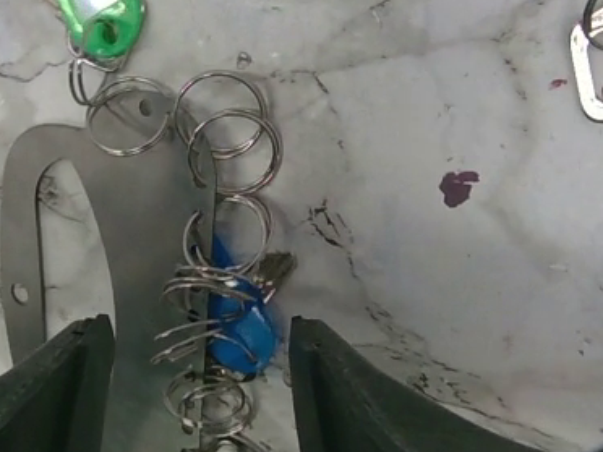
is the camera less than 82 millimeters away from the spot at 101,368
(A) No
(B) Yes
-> (A)
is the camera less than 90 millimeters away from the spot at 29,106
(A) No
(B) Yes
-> (A)
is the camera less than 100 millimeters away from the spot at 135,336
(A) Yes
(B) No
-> (B)
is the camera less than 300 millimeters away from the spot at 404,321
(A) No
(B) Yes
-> (B)
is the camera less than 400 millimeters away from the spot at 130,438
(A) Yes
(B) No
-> (A)
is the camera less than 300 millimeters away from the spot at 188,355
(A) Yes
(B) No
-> (A)
